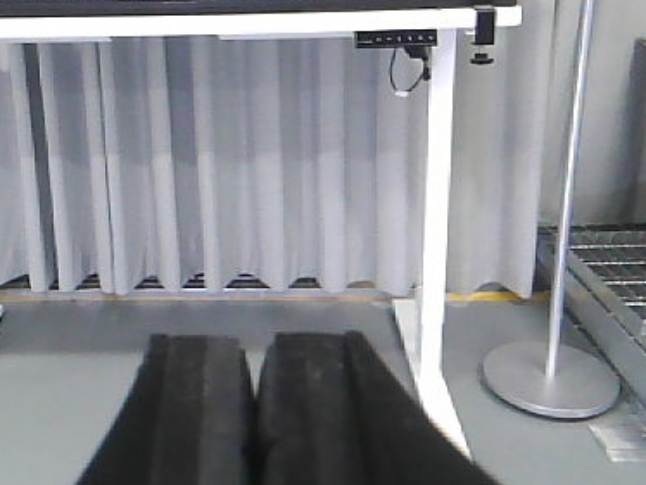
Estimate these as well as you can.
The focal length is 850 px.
> How far is pixel (532, 480) from me, looking through this camera?
1.64 m
> Estimate, in the real 3D scene, the distance from pixel (259, 263) to pixel (525, 202).
0.69 m
> depth of pixel (259, 263)
2.25 m
> Please tell me the depth of pixel (525, 202) as seen from the camera.
2.17 m
